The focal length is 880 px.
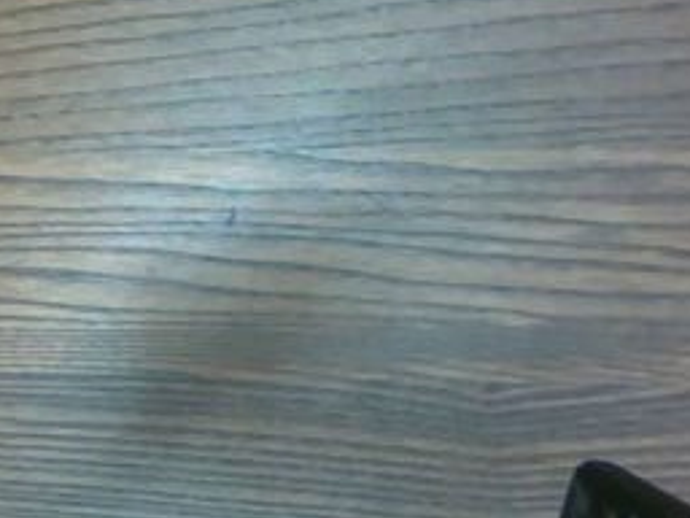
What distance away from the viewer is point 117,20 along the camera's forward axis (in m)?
0.279

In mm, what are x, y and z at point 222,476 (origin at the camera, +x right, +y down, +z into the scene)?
(-40, 69, 286)

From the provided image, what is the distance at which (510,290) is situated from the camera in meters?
0.293

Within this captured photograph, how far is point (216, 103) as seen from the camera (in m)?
0.283

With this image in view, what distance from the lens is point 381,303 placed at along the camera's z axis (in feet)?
0.948

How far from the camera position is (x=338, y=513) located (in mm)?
289

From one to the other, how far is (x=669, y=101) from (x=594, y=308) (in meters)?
0.068

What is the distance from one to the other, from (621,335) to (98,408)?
0.539 feet

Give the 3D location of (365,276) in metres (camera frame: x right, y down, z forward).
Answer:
(0.005, 0.005, 0.288)

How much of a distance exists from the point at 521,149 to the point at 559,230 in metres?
0.027

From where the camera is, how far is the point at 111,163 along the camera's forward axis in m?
0.280

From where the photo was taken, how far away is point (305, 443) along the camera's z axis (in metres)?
0.288

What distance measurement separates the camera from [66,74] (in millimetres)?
278

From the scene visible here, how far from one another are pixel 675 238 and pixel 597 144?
36 millimetres

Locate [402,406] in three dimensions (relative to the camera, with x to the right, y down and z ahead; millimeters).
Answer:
(16, 45, 290)

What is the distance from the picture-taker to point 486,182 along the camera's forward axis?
29.1 cm

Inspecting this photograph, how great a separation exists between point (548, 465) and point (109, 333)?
0.142 metres

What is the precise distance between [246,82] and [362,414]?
0.112 meters
